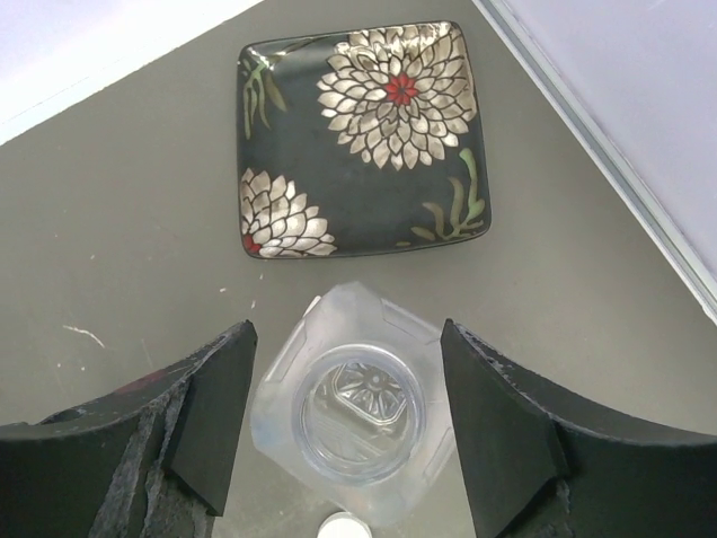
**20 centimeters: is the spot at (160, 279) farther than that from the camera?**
Yes

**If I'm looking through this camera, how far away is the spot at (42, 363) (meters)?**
Maybe 0.360 meters.

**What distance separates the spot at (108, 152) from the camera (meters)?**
0.394 meters.

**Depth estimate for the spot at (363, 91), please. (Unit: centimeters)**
Looks like 37.8 centimeters.

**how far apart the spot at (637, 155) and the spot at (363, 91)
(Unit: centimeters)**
Approximately 22.7 centimeters.

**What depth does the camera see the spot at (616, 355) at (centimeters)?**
That's 33.2 centimeters.

